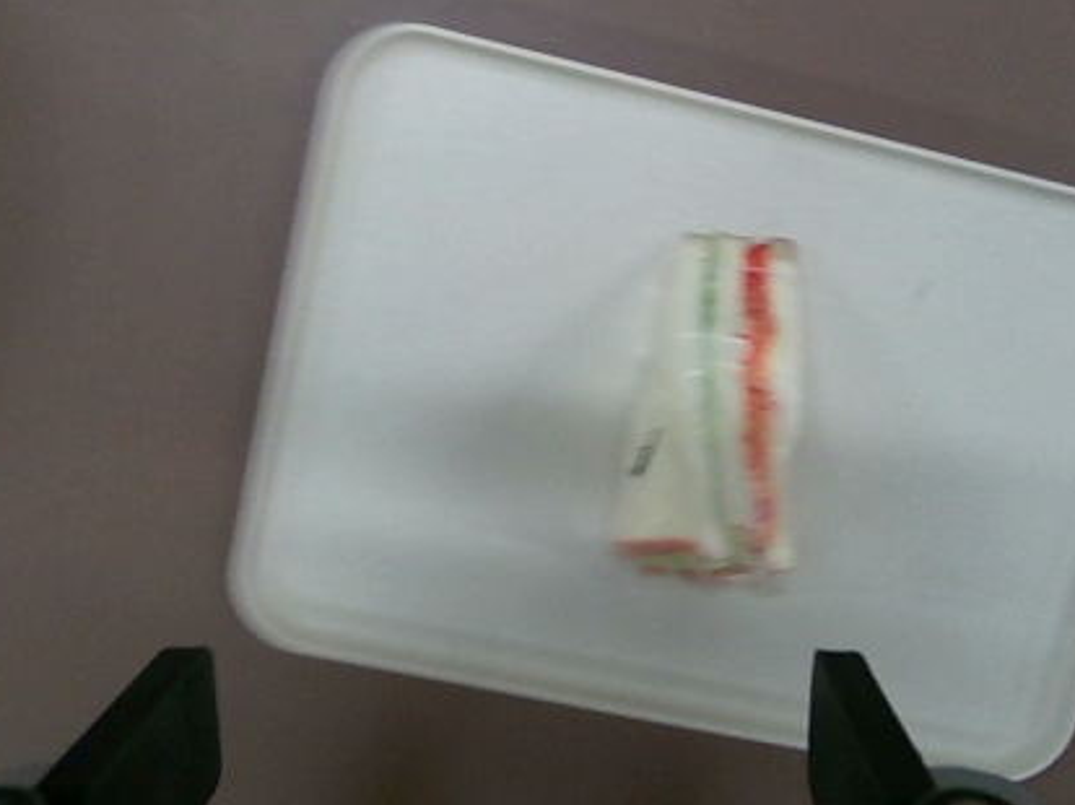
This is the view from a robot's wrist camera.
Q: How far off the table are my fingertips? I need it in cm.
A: 26
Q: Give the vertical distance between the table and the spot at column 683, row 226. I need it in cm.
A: 0
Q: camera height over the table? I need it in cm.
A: 42
